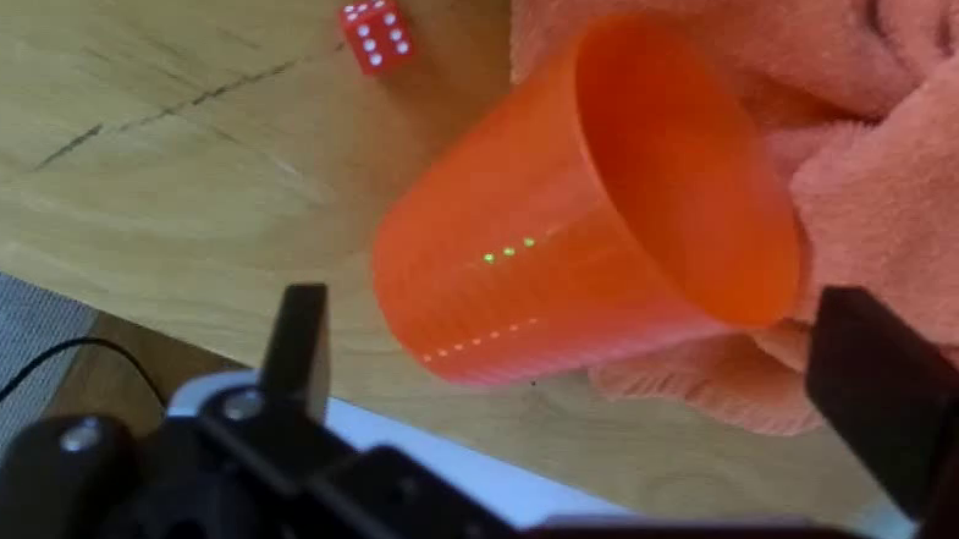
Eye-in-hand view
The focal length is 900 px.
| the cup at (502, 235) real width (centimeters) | 6.8 |
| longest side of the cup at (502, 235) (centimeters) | 10.0 |
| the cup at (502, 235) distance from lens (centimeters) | 19.1 |
